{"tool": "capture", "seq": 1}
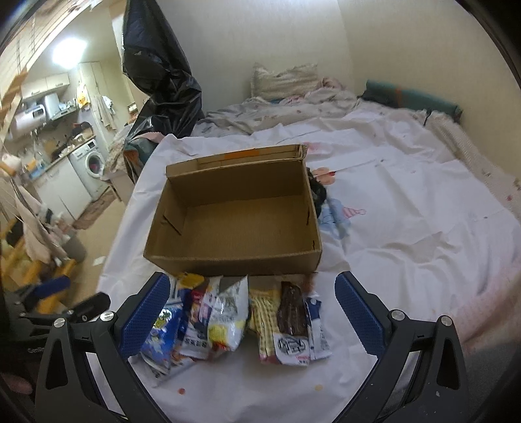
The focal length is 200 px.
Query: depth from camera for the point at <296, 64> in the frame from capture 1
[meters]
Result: I'd say 1.323 m.
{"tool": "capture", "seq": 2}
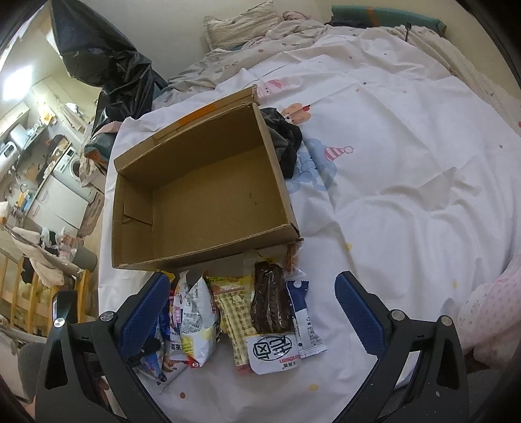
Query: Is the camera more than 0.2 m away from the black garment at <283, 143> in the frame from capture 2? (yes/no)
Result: yes
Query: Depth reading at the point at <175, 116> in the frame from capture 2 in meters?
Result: The depth is 0.676 m.
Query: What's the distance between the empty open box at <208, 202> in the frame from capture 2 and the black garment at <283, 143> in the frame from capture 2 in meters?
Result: roughly 0.164 m
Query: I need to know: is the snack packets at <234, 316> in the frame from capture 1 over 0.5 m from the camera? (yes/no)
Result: no
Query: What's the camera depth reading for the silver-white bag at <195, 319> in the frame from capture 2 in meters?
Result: It's roughly 0.189 m from the lens.
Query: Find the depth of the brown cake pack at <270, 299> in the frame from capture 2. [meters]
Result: Somewhere near 0.209 m.
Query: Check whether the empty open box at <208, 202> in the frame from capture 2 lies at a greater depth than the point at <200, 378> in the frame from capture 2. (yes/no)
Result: yes
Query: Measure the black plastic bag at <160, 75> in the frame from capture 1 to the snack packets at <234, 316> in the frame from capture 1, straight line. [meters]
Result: Looks like 1.254 m.
